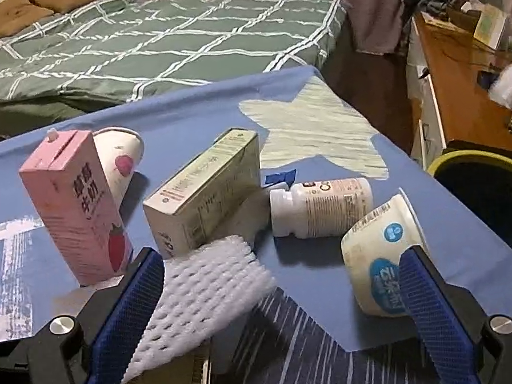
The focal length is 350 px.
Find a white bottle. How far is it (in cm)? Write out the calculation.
Location: (319, 206)
Endpoints: (319, 181), (324, 237)
Size in the image = √((324 - 319)² + (237 - 181)²) = 56 px
True size ≈ 4.6 cm
Depth = focal length · true size / size in the image = 350 · 4.6 / 56 = 28.7 cm
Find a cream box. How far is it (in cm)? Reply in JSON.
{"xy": [202, 189], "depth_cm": 24.4}
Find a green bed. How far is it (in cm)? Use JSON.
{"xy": [166, 45], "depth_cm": 136.3}
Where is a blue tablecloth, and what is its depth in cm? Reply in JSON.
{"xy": [327, 136], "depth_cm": 43.4}
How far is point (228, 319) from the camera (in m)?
0.193
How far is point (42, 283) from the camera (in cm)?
24.7
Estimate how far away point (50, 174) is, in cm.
18.4
